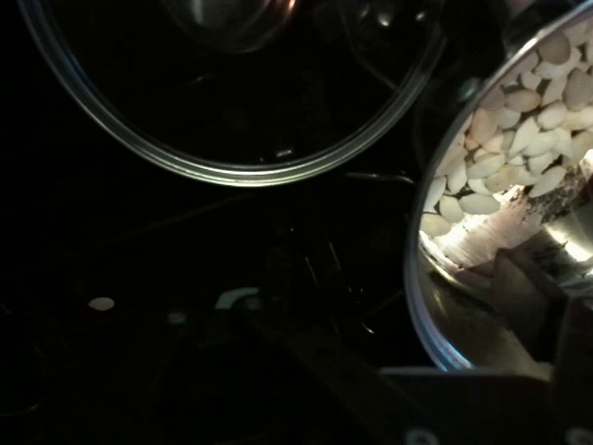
The depth of the surface at (562, 118) is twenty-one centimetres.
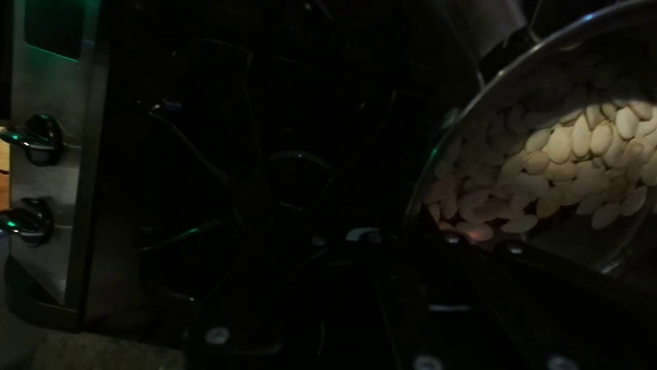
The depth of the surface at (50, 289) is thirty-four centimetres.
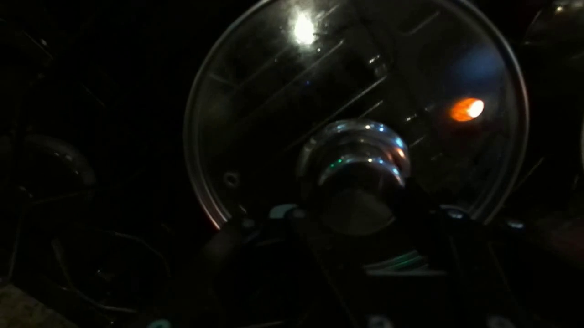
The depth of the surface at (560, 59) is twenty-five centimetres.
